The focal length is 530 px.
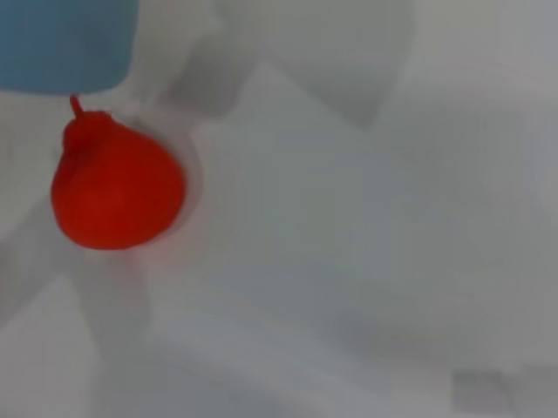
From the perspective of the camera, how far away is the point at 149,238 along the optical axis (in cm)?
32.3

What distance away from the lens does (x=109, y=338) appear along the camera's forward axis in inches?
12.82

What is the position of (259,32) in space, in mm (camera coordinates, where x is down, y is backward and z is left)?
(-114, -340, 16)

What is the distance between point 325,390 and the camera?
26.5 cm

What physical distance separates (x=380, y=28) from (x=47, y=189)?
0.251m

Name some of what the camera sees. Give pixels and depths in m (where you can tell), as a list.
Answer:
- orange (118, 191): 0.303 m
- bowl (65, 43)

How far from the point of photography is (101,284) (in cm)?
33.8

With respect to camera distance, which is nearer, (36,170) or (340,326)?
(340,326)

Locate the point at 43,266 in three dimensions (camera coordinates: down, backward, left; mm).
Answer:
(39, -361, 164)

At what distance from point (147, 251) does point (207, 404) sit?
100 mm

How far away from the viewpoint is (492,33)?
28.1 cm

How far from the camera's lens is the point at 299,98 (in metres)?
0.315

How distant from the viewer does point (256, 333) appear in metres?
0.287

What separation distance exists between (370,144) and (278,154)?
5.5cm

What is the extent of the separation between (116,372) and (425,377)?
181 millimetres

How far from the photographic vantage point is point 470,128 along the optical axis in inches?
10.70
